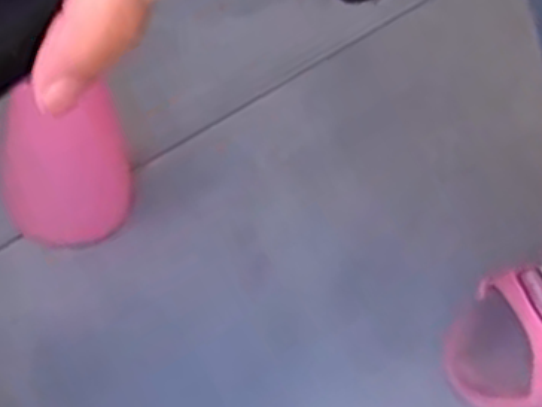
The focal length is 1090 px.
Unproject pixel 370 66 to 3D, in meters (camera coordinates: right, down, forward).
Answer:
(0.083, -0.115, 0.910)

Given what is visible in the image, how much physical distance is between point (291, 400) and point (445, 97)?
31.1 cm

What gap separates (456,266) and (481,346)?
78 mm

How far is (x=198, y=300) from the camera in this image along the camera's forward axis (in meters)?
0.686

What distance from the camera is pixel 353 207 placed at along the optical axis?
75.0 cm

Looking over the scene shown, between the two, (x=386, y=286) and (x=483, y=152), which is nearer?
(x=386, y=286)

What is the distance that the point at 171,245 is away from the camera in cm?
72.0

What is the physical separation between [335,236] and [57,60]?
474 mm

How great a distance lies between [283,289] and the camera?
27.47 inches

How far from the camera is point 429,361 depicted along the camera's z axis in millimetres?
670

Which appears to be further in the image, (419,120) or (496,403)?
(419,120)

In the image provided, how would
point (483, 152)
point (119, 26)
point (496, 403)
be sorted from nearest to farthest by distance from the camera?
point (119, 26) < point (496, 403) < point (483, 152)

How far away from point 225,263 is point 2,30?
44.2 centimetres

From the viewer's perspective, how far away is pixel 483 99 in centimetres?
84.5

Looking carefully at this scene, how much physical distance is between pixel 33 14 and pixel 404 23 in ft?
2.447

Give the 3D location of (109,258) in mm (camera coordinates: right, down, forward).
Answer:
(-104, 35, 707)

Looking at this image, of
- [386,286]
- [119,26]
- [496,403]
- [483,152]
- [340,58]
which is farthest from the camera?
[340,58]

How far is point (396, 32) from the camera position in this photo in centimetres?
97.1

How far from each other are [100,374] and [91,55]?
39.7 cm

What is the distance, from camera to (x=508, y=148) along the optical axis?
79.6cm

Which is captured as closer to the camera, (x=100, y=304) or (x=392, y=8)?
(x=100, y=304)

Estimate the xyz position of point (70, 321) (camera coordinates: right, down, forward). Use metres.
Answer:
(-0.121, 0.071, 0.668)

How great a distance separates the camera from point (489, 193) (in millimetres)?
762
